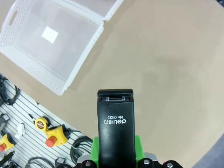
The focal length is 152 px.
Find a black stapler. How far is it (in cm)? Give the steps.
Position in the image: (114, 133)
Opposite edges: (99, 142), (134, 141)
Apparent size = √((134 - 99)² + (142 - 141)²) = 35 px
Physical size ≈ 2.6 cm
Distance = focal length × physical size / apparent size = 152 × 2.6 / 35 = 11.3 cm
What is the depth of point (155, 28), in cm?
36.6
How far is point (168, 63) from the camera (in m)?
0.390
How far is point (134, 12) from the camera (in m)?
0.358
